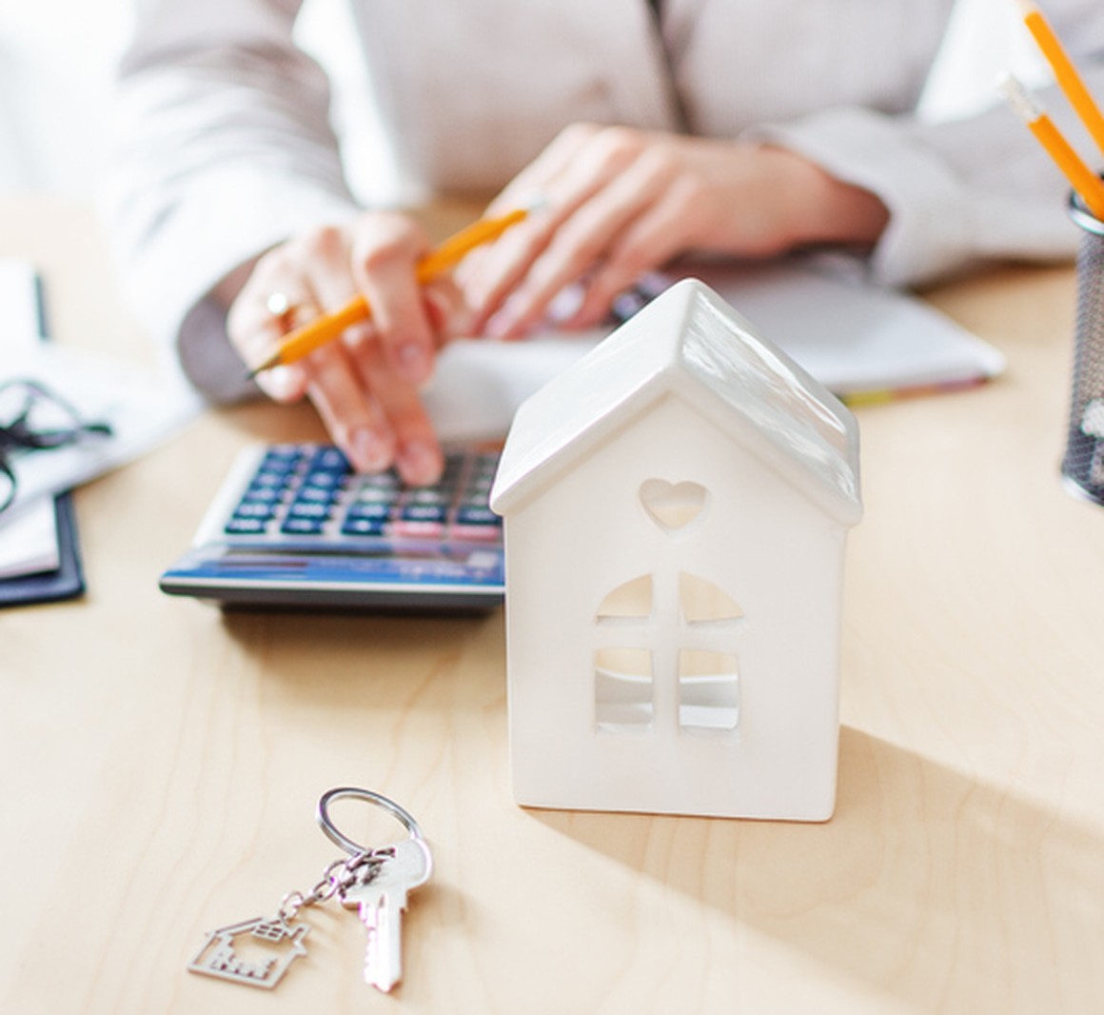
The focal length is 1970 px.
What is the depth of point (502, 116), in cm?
107.8
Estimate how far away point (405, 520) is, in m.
0.700
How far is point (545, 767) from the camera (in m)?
0.575
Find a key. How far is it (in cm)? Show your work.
Location: (387, 905)
Edge pixels: (372, 985), (403, 840)
Span in pixels = sqrt((403 - 372)^2 + (985 - 840)^2) = 148 px
Real span ≈ 4.1 cm
Distance = focal length * real span / span in pixels = 1970 * 4.1 / 148 = 54.6 cm
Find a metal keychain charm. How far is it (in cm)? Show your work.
Location: (285, 920)
Edge pixels: (219, 978), (402, 809)
Span in pixels = sqrt((402 - 219)^2 + (978 - 809)^2) = 249 px
Real span ≈ 6.8 cm
Distance = focal length * real span / span in pixels = 1970 * 6.8 / 249 = 53.8 cm
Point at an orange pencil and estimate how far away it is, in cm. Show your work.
Location: (364, 310)
Edge pixels: (249, 374), (539, 202)
Span in pixels = sqrt((539 - 249)^2 + (374 - 202)^2) = 337 px
Real span ≈ 13.5 cm
Distance = focal length * real span / span in pixels = 1970 * 13.5 / 337 = 78.9 cm
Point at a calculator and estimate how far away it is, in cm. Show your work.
Location: (345, 533)
Edge pixels: (193, 540), (502, 533)
Span in pixels = sqrt((502 - 193)^2 + (540 - 533)^2) = 309 px
Real span ≈ 10.7 cm
Distance = focal length * real span / span in pixels = 1970 * 10.7 / 309 = 68.2 cm
